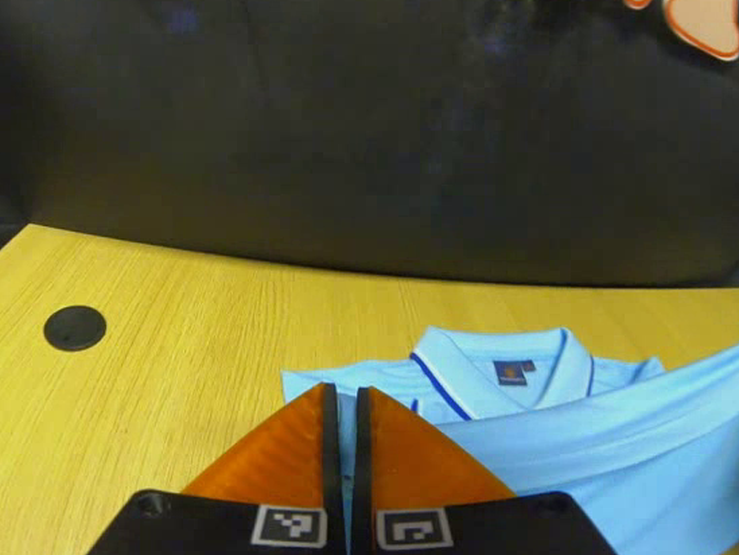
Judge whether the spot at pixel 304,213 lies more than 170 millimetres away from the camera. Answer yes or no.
yes

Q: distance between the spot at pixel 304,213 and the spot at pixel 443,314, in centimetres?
about 15.5 centimetres

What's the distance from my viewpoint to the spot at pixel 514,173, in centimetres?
about 32.6 centimetres

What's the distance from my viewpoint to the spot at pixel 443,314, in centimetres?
about 37.4 centimetres

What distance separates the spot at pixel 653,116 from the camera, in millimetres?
about 292 millimetres

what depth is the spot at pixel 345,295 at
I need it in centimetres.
about 37.2 centimetres

